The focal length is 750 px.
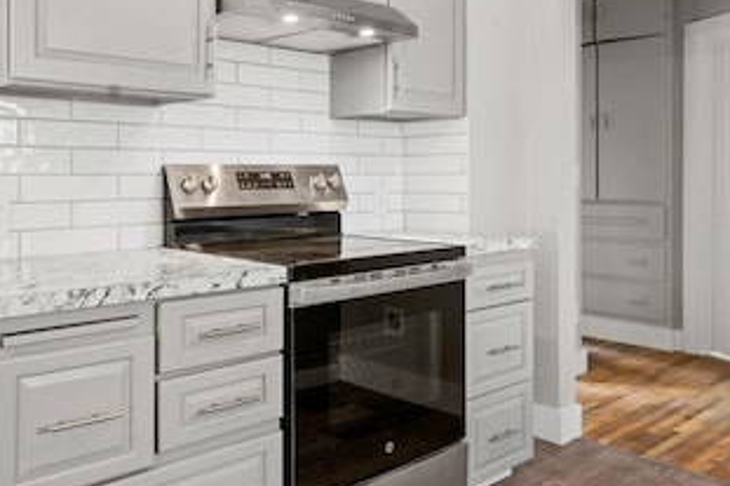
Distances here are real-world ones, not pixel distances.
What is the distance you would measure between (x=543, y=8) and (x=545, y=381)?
173 cm

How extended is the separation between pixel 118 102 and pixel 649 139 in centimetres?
407

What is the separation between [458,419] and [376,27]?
1405 millimetres

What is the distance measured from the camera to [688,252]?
526 cm

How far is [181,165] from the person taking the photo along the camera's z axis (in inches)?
102

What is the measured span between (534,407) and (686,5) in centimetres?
323

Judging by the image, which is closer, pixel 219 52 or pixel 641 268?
pixel 219 52

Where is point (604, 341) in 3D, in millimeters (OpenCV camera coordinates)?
(1706, 704, 5696)

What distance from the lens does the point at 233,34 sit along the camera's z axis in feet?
8.73

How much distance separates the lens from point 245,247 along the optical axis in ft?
8.39

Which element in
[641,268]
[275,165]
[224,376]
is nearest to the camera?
[224,376]

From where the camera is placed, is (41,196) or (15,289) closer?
(15,289)

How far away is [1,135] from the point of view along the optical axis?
2.13m

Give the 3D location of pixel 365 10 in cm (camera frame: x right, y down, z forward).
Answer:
(-1, -82, 260)

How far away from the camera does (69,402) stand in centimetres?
162

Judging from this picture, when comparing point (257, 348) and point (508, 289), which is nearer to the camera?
point (257, 348)

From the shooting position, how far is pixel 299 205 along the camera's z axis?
9.75 feet

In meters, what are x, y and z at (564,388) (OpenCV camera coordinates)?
(0.89, 0.66, 3.58)

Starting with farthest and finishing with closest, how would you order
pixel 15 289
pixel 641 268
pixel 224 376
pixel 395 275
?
pixel 641 268
pixel 395 275
pixel 224 376
pixel 15 289

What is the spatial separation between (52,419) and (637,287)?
4.71 metres

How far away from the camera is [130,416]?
1.73 metres

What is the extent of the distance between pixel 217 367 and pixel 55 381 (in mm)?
433

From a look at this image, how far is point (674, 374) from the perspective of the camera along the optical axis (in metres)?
4.76
